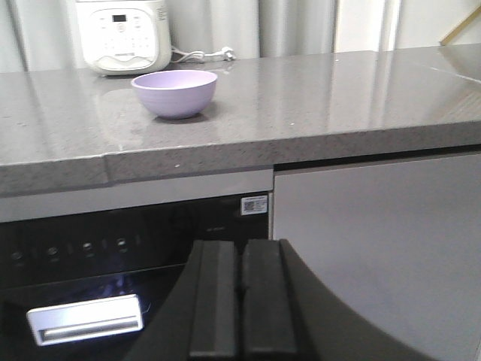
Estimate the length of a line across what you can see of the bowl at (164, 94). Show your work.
Physical size ≈ 11.6 cm
Edges: (136, 94), (213, 94)
Size in pixels = 213 - 136 = 77 px
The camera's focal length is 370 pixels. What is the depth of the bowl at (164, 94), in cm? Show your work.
Depth = focal length × physical size / size in pixels = 370 × 11.6 / 77 = 55.7 cm
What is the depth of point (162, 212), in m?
0.544
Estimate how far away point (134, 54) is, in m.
0.861
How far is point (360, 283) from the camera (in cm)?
65.7
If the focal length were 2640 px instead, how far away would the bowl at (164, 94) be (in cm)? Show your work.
Depth = focal length × physical size / size in pixels = 2640 × 11.6 / 77 = 397.7 cm
